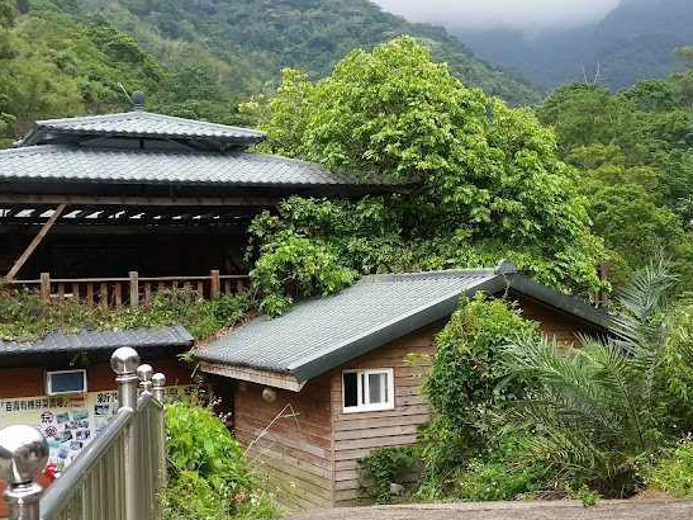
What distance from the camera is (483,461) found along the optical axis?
10.2 meters

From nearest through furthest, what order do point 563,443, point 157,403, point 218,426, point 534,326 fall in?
point 157,403, point 218,426, point 563,443, point 534,326

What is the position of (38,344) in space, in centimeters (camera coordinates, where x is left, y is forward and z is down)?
(476, 1431, 131)

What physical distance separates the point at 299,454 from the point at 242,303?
13.0 feet

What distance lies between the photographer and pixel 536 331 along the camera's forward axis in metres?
11.1

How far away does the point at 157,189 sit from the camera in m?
16.0

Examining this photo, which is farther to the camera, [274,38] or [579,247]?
[274,38]

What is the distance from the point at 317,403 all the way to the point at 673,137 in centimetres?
3233

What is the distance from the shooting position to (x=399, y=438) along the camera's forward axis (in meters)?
12.6

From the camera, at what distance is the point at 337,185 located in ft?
55.6

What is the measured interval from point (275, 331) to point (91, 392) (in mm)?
3331

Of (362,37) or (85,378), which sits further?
(362,37)

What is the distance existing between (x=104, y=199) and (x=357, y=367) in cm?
563

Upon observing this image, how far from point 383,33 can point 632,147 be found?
4446 centimetres

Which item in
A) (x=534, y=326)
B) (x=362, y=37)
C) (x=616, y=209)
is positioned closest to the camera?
(x=534, y=326)

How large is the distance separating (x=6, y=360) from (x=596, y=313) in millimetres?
9132

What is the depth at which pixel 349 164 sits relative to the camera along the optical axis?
1880cm

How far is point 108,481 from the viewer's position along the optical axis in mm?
2890

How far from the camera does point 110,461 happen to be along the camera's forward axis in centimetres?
297

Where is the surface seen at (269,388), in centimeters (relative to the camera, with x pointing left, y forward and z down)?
(106, 1260, 177)

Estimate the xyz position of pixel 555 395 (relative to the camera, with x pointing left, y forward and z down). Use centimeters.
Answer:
(-212, 917, 137)

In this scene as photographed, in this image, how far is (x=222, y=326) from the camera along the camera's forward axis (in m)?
16.0

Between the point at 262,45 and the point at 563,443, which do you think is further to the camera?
the point at 262,45
